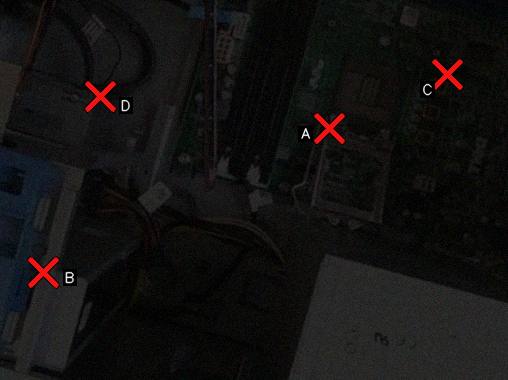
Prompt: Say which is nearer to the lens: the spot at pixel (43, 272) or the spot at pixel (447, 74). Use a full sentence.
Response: Out of the spot at pixel (43, 272) and the spot at pixel (447, 74), closest to the camera is the spot at pixel (43, 272).

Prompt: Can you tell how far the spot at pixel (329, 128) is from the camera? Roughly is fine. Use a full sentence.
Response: Looking through the camera, the spot at pixel (329, 128) is about 35 cm away.

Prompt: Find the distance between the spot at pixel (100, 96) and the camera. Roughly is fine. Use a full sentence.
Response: Relative to the camera, the spot at pixel (100, 96) sits at a depth of 36 cm.

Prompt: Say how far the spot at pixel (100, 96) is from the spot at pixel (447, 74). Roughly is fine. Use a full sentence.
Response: From the spot at pixel (100, 96) to the spot at pixel (447, 74) it is 24 cm.

